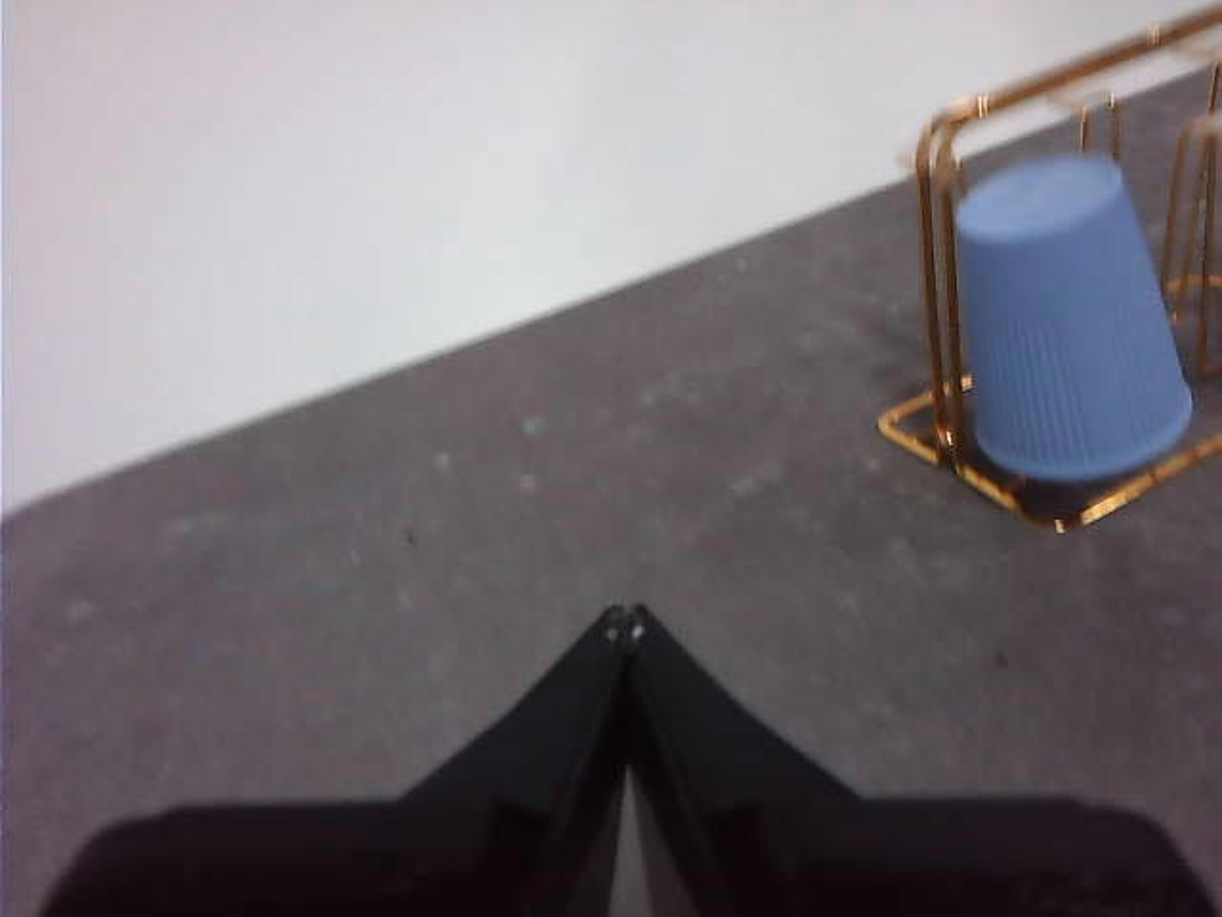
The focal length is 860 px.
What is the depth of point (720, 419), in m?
0.53
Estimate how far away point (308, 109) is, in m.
0.65
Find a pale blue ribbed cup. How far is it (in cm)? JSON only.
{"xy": [1079, 400], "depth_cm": 32.7}
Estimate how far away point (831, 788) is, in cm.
8.1
